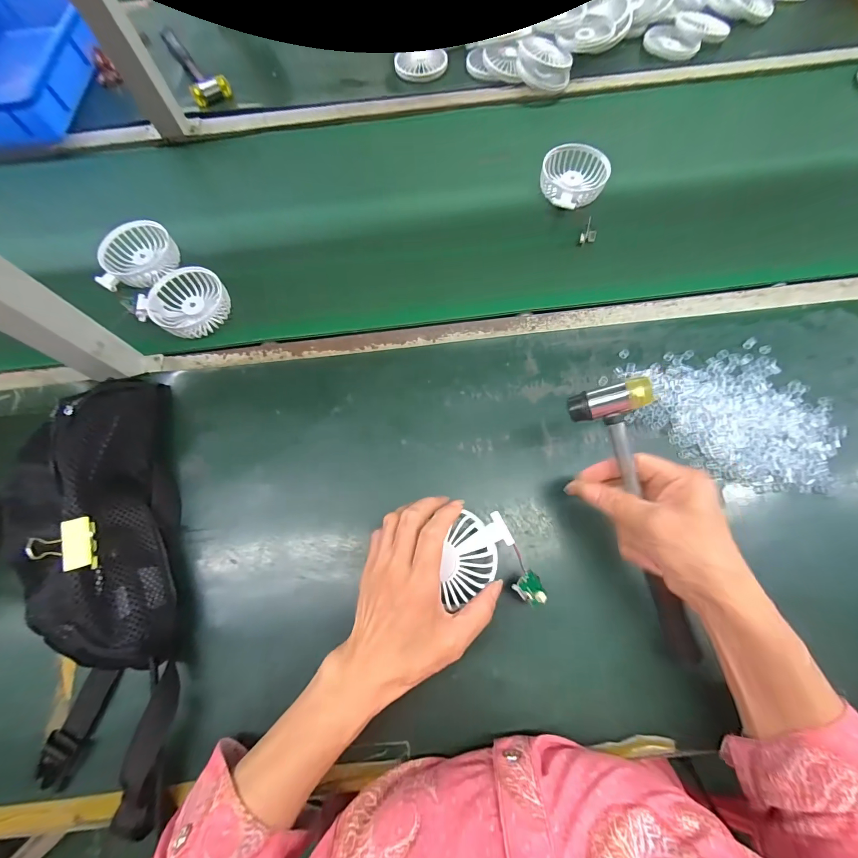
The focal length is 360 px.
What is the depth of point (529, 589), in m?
0.314
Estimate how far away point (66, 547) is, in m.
0.285
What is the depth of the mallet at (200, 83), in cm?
61.4
